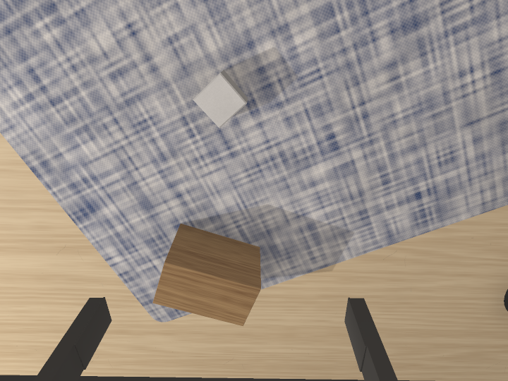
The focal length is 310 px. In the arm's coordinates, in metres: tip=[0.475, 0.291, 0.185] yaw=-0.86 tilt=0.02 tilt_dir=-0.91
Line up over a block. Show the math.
Block: pixel (221, 99)
Going straight down, the gripper lands at: (241, 162)
Offset right in the picture: about -0.013 m
Offset up in the picture: about 0.064 m
Picture right, in the arm's axes = (cos(yaw), sin(yaw)) = (cos(-0.86), sin(-0.86)) = (0.652, -0.758)
Picture up, in the arm's axes = (-sin(yaw), cos(yaw)) = (0.758, 0.652)
Move = offset right * picture right + offset up * picture up = -0.013 * (0.652, -0.758) + 0.064 * (0.758, 0.652) = (0.040, 0.052) m
New position = tip + move = (0.475, 0.291) + (0.040, 0.052) = (0.515, 0.343) m
Distance to move = sqrt(0.040^2 + 0.052^2) = 0.066 m
Lined up to begin with (within 0.02 m)? 0.066 >= 0.02, so no
